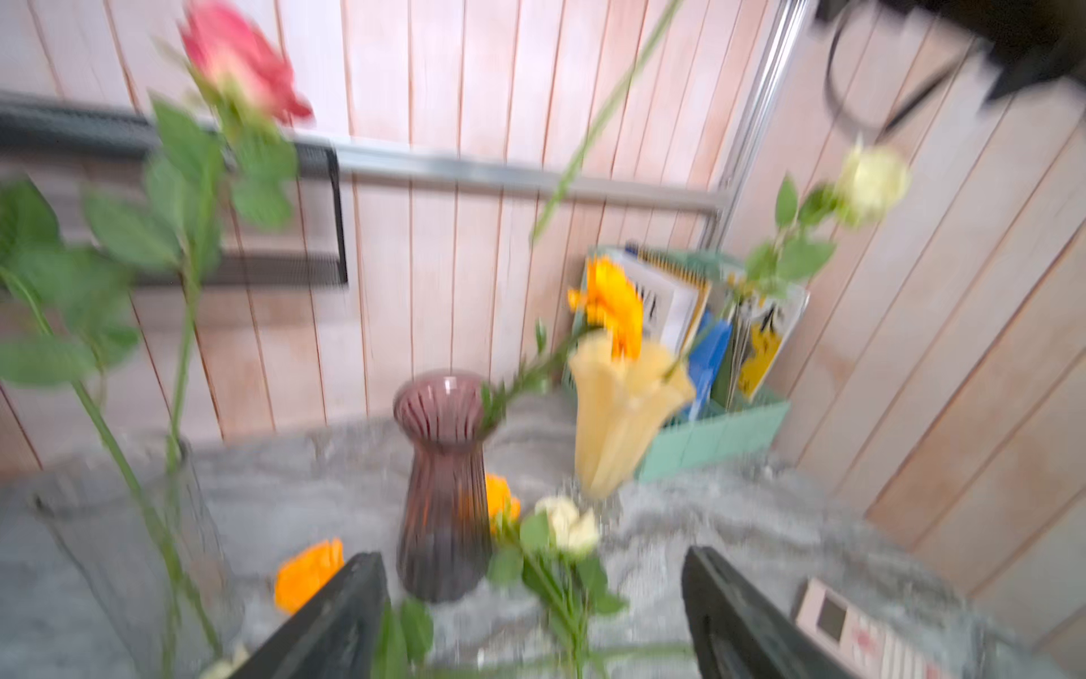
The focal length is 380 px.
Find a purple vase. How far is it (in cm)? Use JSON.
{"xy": [443, 488], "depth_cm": 33.8}
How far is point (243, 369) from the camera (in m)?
0.535
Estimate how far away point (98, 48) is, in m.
0.368
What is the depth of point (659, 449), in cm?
56.4
